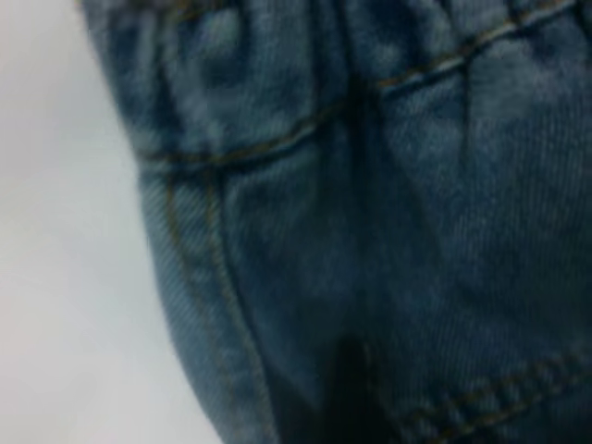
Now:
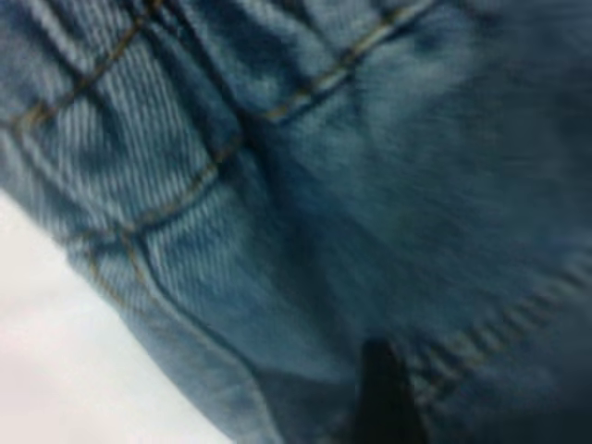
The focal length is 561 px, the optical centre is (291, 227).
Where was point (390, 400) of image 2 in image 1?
on the gripper
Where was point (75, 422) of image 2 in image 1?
out of view
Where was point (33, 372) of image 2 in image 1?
out of view
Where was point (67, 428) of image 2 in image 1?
out of view
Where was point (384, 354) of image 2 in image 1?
on the gripper
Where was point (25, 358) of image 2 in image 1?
out of view
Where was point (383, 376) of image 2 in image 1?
on the gripper
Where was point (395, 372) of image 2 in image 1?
on the gripper
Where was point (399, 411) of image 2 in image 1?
on the gripper
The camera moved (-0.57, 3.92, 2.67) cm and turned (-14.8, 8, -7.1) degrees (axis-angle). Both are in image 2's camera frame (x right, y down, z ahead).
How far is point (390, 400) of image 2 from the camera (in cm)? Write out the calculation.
Same point in image 1: it moves with the camera, so can't triangulate
Estimated depth: about 9.7 cm
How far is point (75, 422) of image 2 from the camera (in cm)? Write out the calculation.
Same point in image 1: out of view, so can't triangulate
Estimated depth: about 21.2 cm
